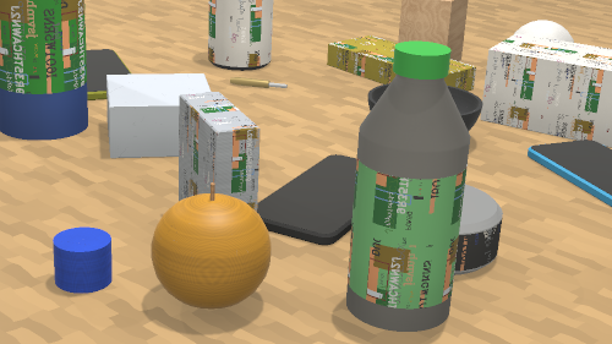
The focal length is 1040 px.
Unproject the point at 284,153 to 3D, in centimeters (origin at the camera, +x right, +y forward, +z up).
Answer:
(-1.8, 84.8, 1.5)

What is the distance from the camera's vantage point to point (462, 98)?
912 millimetres

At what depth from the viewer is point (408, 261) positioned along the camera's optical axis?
57.6 centimetres

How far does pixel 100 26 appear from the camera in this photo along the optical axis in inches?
47.59

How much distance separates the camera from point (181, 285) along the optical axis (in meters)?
0.58

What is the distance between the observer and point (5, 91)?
84.0cm

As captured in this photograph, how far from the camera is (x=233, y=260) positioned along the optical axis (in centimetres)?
57.2

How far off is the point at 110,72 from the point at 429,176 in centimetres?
52.7

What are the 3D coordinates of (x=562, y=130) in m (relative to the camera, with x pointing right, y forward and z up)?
(0.223, 0.917, 0.036)

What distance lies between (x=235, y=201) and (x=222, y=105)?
0.350 feet

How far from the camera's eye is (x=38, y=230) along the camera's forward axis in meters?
0.69

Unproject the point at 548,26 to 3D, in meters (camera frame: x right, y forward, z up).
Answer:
(0.236, 1.028, 0.142)

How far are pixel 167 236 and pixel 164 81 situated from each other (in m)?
0.31

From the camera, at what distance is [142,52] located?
1.11 m

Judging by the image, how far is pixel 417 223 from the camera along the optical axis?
1.861ft
